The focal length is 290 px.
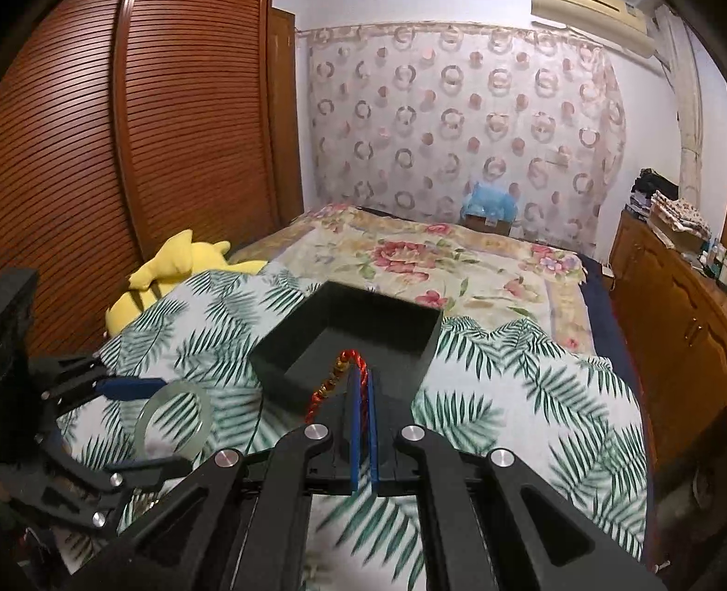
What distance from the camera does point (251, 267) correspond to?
75.6 cm

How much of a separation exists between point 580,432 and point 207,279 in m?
0.558

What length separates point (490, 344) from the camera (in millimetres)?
295

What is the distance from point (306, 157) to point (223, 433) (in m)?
2.367

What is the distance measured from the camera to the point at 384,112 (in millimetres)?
1730

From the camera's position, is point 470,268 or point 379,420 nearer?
point 379,420

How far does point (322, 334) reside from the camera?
0.311 m

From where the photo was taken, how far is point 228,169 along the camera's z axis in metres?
1.017

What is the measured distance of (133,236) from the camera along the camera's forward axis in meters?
0.725

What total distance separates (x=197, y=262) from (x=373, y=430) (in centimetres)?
73.4

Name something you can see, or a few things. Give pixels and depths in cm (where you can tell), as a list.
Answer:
- box (282, 382): 20.7 cm
- wooden wardrobe (133, 154)
- bangle (205, 416)
- red twisted cord bracelet (349, 356)
- yellow plush toy (180, 266): 61.1 cm

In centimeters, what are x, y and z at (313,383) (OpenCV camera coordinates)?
(-4.8, 8.3, 26.0)

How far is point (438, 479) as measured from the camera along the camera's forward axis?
0.059m

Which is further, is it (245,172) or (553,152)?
(553,152)

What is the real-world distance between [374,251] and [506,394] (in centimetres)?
96.6

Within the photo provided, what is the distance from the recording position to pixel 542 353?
0.433 meters

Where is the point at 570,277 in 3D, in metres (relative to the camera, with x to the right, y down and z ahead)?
(0.869, -0.085, 0.974)

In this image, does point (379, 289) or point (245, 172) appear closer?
point (379, 289)
